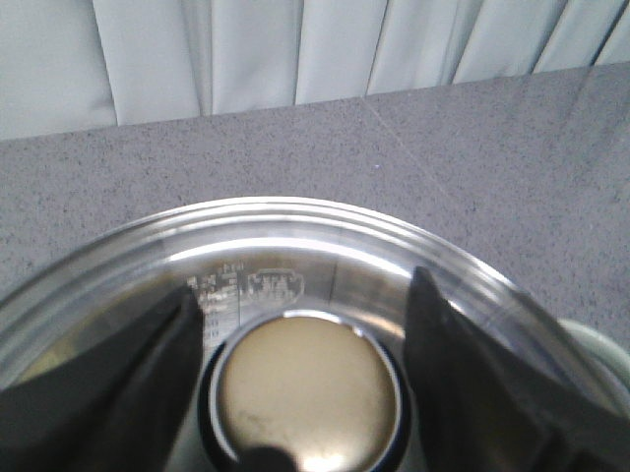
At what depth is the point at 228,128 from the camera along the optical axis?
0.500m

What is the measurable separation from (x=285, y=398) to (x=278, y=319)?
19mm

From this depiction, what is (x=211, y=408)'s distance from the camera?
0.098 meters

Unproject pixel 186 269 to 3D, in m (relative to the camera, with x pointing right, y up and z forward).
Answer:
(-0.056, -0.024, 0.209)

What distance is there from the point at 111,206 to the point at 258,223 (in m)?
0.231

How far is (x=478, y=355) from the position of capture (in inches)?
3.32

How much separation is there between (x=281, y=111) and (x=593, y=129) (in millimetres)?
374

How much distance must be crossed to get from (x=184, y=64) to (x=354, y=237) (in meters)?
0.322

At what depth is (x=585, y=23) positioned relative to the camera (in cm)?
65.2

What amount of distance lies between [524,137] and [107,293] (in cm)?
49.6

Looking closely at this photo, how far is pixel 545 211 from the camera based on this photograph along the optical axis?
1.506ft

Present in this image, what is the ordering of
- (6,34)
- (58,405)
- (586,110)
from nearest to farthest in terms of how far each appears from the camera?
1. (58,405)
2. (6,34)
3. (586,110)

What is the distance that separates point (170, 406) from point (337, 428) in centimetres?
3.3

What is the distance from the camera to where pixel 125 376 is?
0.076m

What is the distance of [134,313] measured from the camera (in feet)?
0.642

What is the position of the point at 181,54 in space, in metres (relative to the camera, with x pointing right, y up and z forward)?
(-0.126, 0.149, 0.454)

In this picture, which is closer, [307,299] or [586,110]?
[307,299]

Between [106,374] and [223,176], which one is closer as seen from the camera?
[106,374]

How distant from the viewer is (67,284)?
0.605 ft

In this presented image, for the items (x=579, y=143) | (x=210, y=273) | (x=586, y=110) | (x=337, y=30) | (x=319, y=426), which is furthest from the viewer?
(x=586, y=110)

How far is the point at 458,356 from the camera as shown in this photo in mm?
90

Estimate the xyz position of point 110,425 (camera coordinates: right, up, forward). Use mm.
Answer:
(-30, -31, 71)

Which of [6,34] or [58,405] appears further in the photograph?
[6,34]
